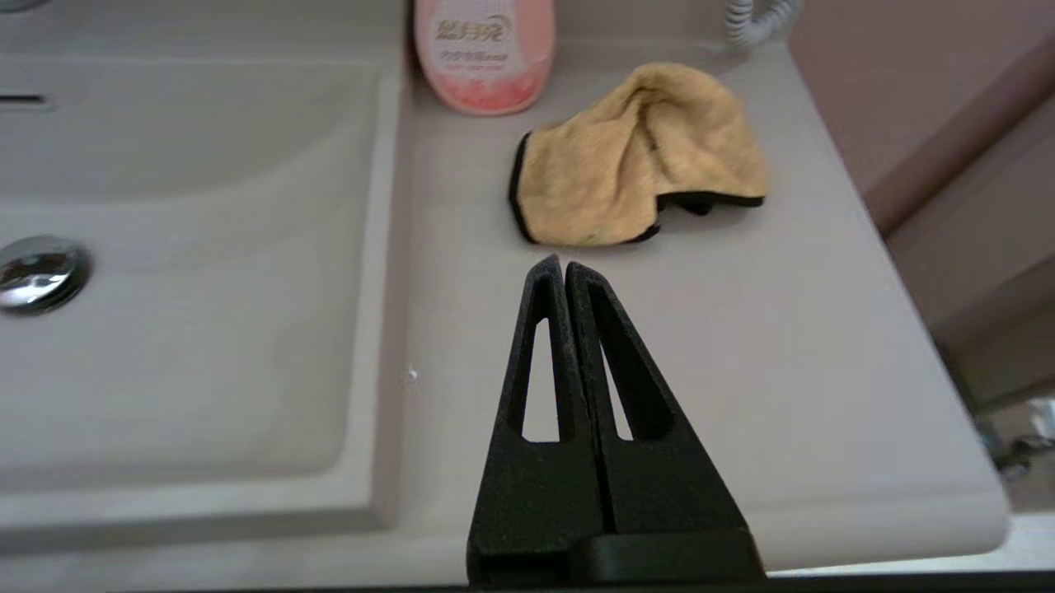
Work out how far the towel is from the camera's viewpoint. 0.369 metres
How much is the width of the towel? 0.105 metres
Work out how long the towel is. 0.174 metres
